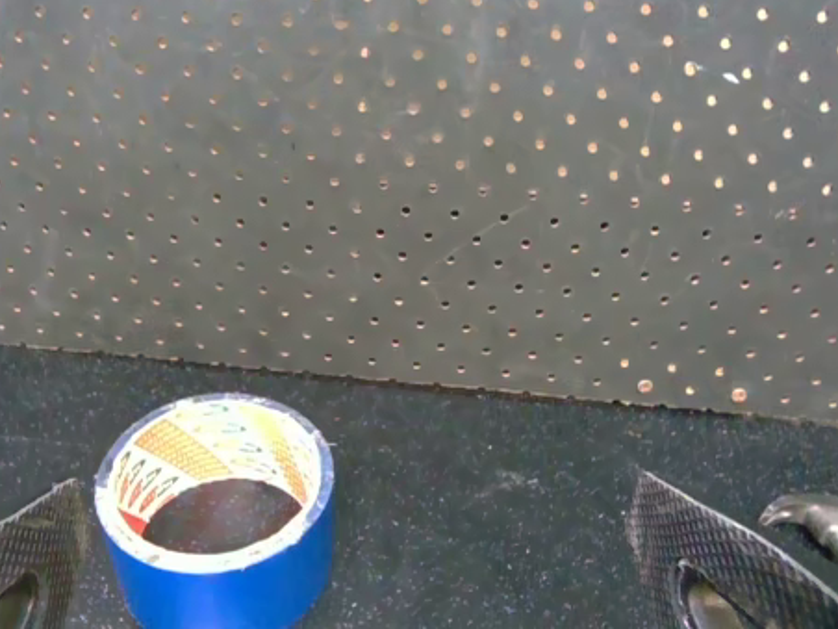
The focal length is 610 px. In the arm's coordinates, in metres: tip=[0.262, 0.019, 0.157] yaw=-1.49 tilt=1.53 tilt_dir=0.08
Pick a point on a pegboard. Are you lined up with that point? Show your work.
Pegboard: pixel (540, 177)
Spot straight below the gripper: below the image
Offset right in the image ~ 0.086 m
Offset up in the image ~ 0.224 m
Image right, in the arm's axes = (cos(yaw), sin(yaw)) = (cos(-1.49), sin(-1.49)) = (0.081, -0.997)
Image up, in the arm's axes = (-sin(yaw), cos(yaw)) = (0.997, 0.081)
Move = offset right * image right + offset up * image up = 0.086 * (0.081, -0.997) + 0.224 * (0.997, 0.081) = (0.230, -0.068) m
New position = tip + move = (0.262, 0.019) + (0.230, -0.068) = (0.492, -0.049) m
Length of the move = sqrt(0.230**2 + (-0.068)**2) = 0.240 m
Lined up (within 0.02 m)? 0.240 >= 0.02, so no
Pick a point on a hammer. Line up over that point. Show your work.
Hammer: pixel (837, 524)
Spot straight below the gripper: below the image
Offset right in the image ~ 0.211 m
Offset up in the image ~ 0.110 m
Image right, in the arm's axes = (cos(yaw), sin(yaw)) = (cos(-1.49), sin(-1.49)) = (0.081, -0.997)
Image up, in the arm's axes = (-sin(yaw), cos(yaw)) = (0.997, 0.081)
Move = offset right * image right + offset up * image up = 0.211 * (0.081, -0.997) + 0.110 * (0.997, 0.081) = (0.127, -0.201) m
New position = tip + move = (0.262, 0.019) + (0.127, -0.201) = (0.389, -0.182) m
Length of the move = sqrt(0.127**2 + (-0.201)**2) = 0.238 m
Lined up already (within 0.02 m)? 0.238 >= 0.02, so no
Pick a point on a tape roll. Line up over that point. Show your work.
Tape roll: pixel (223, 561)
Spot straight below the gripper: below the image
Offset right in the image ~ -0.042 m
Offset up in the image ~ 0.059 m
Image right, in the arm's axes = (cos(yaw), sin(yaw)) = (cos(-1.49), sin(-1.49)) = (0.081, -0.997)
Image up, in the arm's axes = (-sin(yaw), cos(yaw)) = (0.997, 0.081)
Move = offset right * image right + offset up * image up = -0.042 * (0.081, -0.997) + 0.059 * (0.997, 0.081) = (0.055, 0.047) m
New position = tip + move = (0.262, 0.019) + (0.055, 0.047) = (0.317, 0.066) m
Length of the move = sqrt(0.055**2 + 0.047**2) = 0.072 m
Lined up already (within 0.02 m)? 0.072 >= 0.02, so no
